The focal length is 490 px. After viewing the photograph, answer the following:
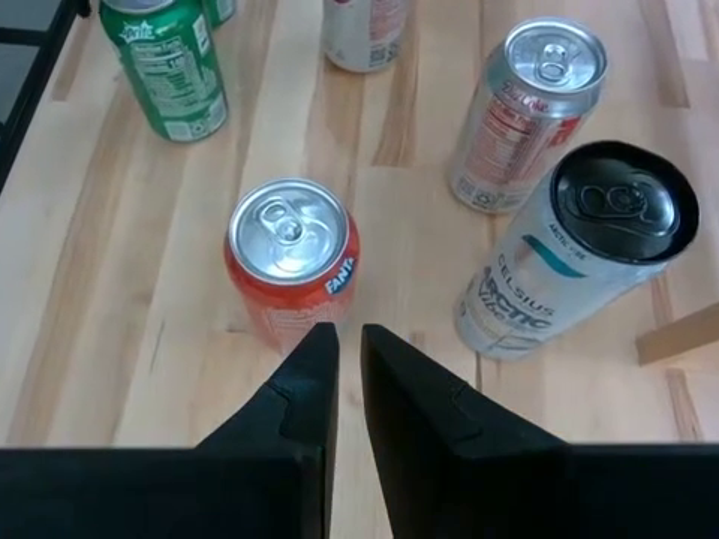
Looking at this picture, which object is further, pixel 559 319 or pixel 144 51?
pixel 144 51

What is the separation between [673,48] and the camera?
1.438ft

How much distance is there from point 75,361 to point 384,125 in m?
0.286

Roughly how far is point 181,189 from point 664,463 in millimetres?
367

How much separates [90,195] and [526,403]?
0.342 m

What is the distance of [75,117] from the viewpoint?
381 millimetres

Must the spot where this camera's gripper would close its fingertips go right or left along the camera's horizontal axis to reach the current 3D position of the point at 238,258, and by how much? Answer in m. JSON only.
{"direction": "left", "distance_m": 0.054}

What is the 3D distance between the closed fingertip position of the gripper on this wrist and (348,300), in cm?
14.5

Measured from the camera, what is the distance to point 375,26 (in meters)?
0.364

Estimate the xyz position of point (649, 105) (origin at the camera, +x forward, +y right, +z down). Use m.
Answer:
(0.413, 0.232, -0.132)

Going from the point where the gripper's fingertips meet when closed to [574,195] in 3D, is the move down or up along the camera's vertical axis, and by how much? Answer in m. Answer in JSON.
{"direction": "up", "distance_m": 0.046}

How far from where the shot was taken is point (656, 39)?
17.38 inches

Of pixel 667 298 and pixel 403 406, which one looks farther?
pixel 667 298

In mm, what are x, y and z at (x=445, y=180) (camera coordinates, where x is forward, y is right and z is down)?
(375, 64, -67)

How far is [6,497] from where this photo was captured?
0.033 m

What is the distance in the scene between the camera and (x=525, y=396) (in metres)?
0.317

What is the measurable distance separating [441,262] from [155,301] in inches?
7.91

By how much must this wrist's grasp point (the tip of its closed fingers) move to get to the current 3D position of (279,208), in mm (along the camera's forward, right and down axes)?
(113, -37, -46)

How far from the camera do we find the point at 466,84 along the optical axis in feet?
1.353

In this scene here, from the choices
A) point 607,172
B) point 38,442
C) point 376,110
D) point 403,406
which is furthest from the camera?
point 376,110

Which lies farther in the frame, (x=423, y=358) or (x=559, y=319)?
(x=559, y=319)

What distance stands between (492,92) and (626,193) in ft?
0.367

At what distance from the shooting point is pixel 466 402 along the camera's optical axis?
0.235ft

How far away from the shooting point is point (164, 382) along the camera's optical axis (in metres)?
0.305

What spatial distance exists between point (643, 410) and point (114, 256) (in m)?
0.364

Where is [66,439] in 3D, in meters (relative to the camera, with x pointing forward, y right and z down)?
(0.287, -0.183, 0.106)

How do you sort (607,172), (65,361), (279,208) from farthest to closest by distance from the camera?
1. (65,361)
2. (279,208)
3. (607,172)
